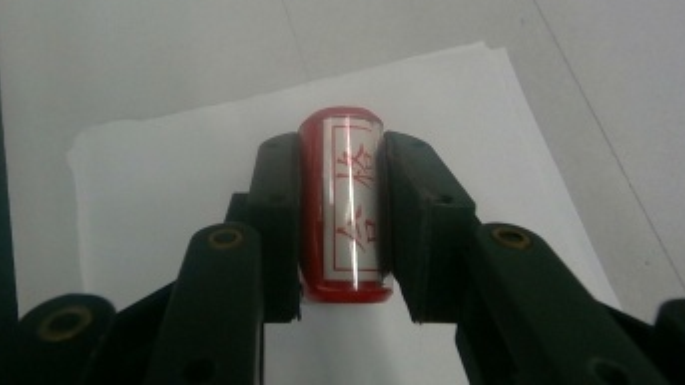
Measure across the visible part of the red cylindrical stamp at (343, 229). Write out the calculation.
Real size ≈ 4.0 cm
Opposite edges: (338, 108), (347, 301)
Size in the image = sqrt((347 - 338)^2 + (301 - 108)^2) = 193 px
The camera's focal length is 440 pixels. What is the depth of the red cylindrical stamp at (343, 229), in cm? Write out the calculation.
Depth = focal length * real size / size in the image = 440 * 4.0 / 193 = 9.1 cm
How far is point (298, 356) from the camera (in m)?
0.126
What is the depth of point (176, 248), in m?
0.135
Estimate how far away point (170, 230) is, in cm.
13.7
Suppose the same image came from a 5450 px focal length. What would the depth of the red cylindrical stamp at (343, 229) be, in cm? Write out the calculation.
Depth = focal length * real size / size in the image = 5450 * 4.0 / 193 = 113.0 cm
